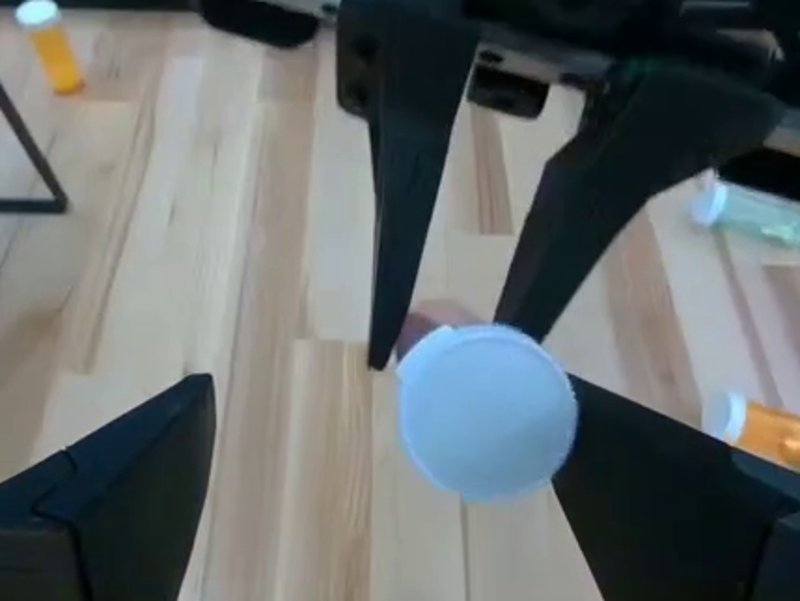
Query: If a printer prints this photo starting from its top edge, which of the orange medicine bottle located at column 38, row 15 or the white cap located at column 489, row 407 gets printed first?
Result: The orange medicine bottle.
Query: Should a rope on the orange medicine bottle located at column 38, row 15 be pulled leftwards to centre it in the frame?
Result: No.
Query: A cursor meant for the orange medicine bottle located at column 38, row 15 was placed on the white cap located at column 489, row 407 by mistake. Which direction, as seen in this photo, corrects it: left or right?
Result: Left.
